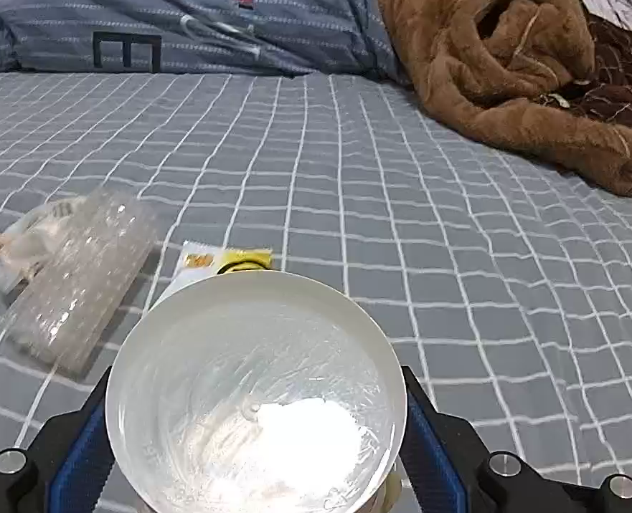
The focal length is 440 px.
### How far is the spot at <12, 433> from me, looking through this camera? Round it.
0.20 m

### The spot at <313, 274>: less than 0.73 m from camera?
yes

### what is distance of the spot at <128, 172> to the camera
Round it.
0.45 m

### Please determine how far apart the spot at <458, 476> and the spot at <313, 274> are. Round it.
0.28 m

### please estimate depth for the spot at <132, 358>
Round it.
0.09 m

### Give me the depth of the spot at <480, 390>. Round it.
0.27 m

### How far is the spot at <458, 476> from where the picture was taken? Round it.
0.07 m

